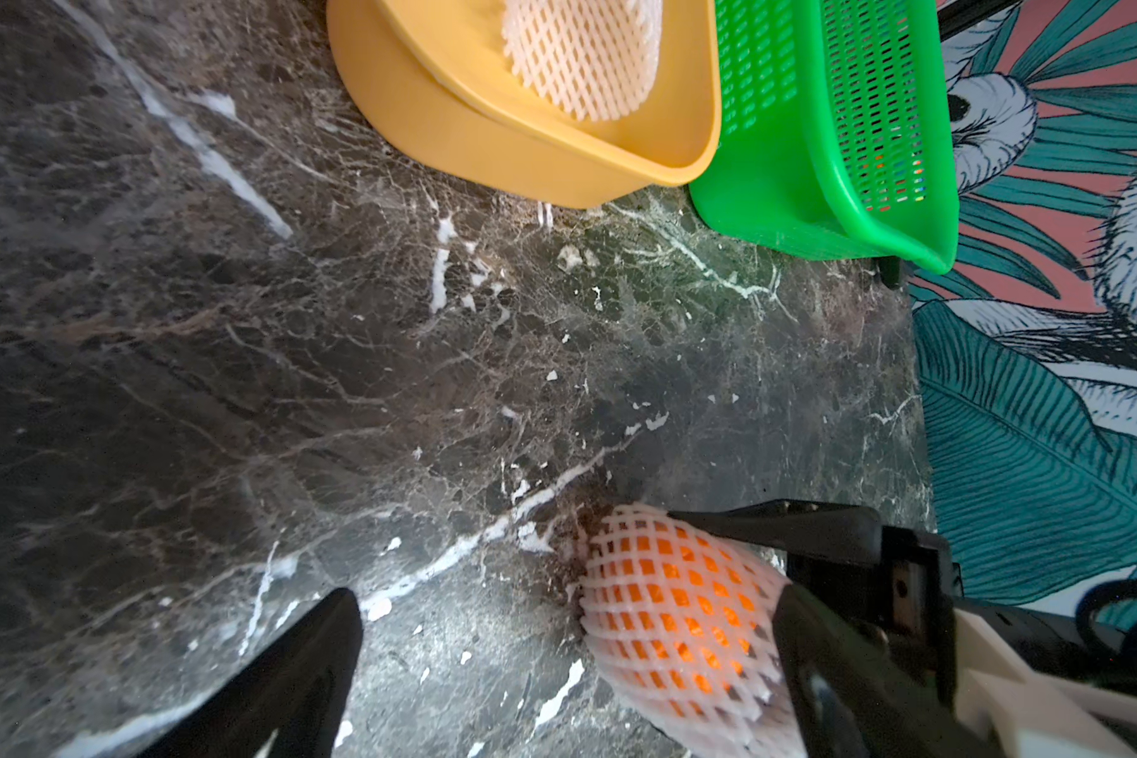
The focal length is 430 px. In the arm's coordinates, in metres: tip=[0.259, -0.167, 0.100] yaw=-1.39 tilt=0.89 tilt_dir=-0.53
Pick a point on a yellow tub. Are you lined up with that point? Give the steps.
Yellow tub: at (482, 134)
Where the gripper would land if lowered straight down: (420, 538)
Error right in the image: about -0.005 m (as if seen from straight overhead; perspective puts the point's pixel right of the landing spot)
Error up in the image: about 0.127 m
Image right, in the arm's axes = (cos(yaw), sin(yaw)) = (cos(-1.39), sin(-1.39)) = (0.180, -0.984)
Image up, in the arm's axes = (-sin(yaw), cos(yaw)) = (0.984, 0.180)
Move = error right * image right + error up * image up = -0.005 * (0.180, -0.984) + 0.127 * (0.984, 0.180) = (0.124, 0.028) m
Goal = tip + move = (0.259, -0.167) + (0.124, 0.028) = (0.383, -0.139) m
Length of the move = sqrt(0.124^2 + 0.028^2) = 0.127 m
Lined up (within 0.02 m)? 0.127 >= 0.02, so no
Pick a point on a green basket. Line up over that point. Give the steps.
Green basket: at (828, 179)
Where the gripper would land if lowered straight down: (420, 538)
Error right in the image: about 0.144 m
Error up in the image: about 0.144 m
Image right, in the arm's axes = (cos(yaw), sin(yaw)) = (cos(-1.39), sin(-1.39)) = (0.180, -0.984)
Image up, in the arm's axes = (-sin(yaw), cos(yaw)) = (0.984, 0.180)
Move = error right * image right + error up * image up = 0.144 * (0.180, -0.984) + 0.144 * (0.984, 0.180) = (0.168, -0.116) m
Goal = tip + move = (0.259, -0.167) + (0.168, -0.116) = (0.427, -0.283) m
Length of the move = sqrt(0.168^2 + (-0.116)^2) = 0.204 m
Lined up before moving (within 0.02 m)? 0.204 >= 0.02, so no
